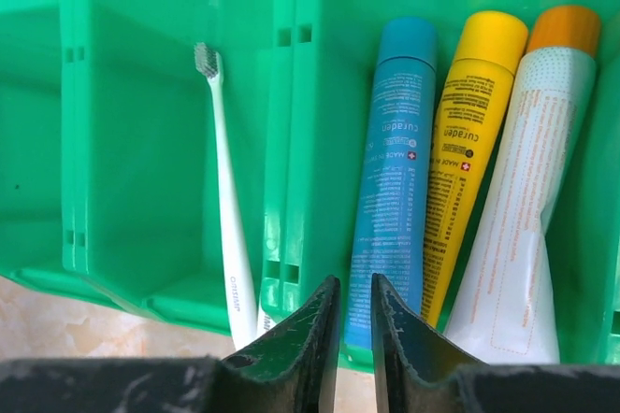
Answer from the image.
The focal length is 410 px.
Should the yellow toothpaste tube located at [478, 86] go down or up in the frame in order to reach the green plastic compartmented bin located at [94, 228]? down
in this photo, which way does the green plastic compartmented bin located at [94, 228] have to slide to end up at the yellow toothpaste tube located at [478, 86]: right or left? right
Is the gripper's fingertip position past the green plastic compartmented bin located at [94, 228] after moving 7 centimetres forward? yes
